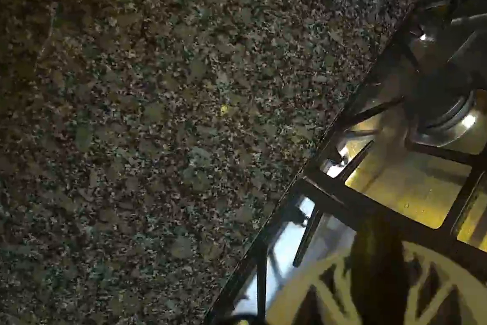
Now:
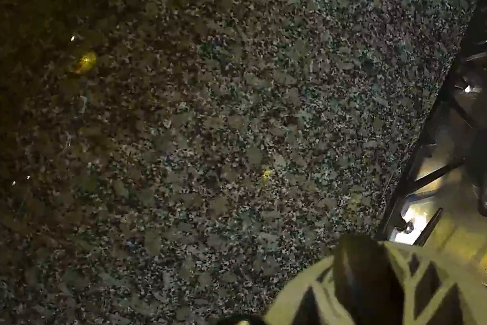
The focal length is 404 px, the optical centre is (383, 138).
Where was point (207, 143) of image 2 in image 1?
[150, 48]
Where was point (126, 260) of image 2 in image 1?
[55, 152]
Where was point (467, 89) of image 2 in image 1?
[422, 37]
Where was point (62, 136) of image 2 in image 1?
[9, 20]
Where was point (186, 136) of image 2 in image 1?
[130, 38]
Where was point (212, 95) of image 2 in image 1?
[161, 0]
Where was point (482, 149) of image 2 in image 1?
[422, 90]
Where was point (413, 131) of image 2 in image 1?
[365, 73]
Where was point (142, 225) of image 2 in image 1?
[75, 119]
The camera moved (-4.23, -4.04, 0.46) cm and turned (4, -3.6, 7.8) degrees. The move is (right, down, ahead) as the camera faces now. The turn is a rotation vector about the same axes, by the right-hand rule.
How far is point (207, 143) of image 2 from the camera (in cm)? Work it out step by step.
In image 1: (150, 48)
Lens distortion: too large to triangulate
Estimated depth ≈ 44.0 cm
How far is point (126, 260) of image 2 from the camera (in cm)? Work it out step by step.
In image 1: (55, 152)
Lens distortion: too large to triangulate
Estimated depth ≈ 39.3 cm
